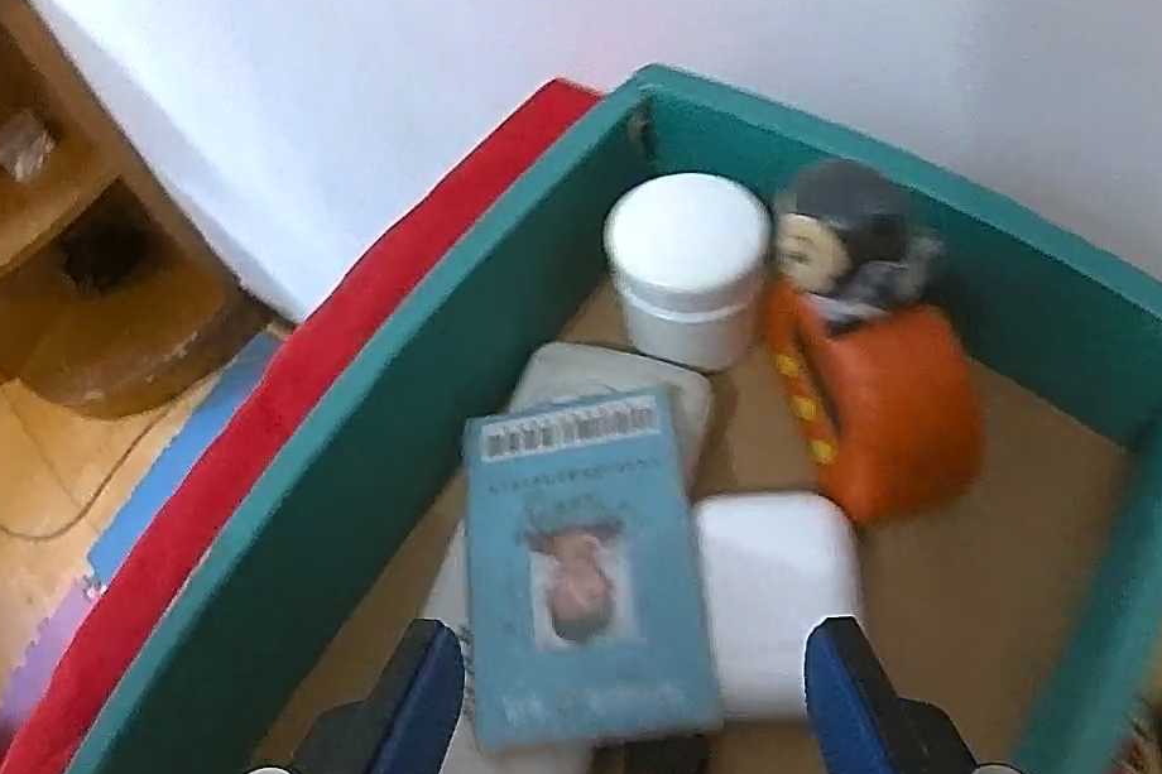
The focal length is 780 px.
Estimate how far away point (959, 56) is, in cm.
18.4
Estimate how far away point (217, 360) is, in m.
1.277
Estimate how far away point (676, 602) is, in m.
0.182
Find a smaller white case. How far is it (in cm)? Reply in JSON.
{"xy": [777, 599], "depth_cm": 18.8}
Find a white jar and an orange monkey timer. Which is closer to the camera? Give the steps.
White jar: at (685, 264), depth ≈ 20.3 cm
Orange monkey timer: at (872, 397), depth ≈ 17.3 cm
Depths: 17.3 < 20.3
Closer to the camera: orange monkey timer
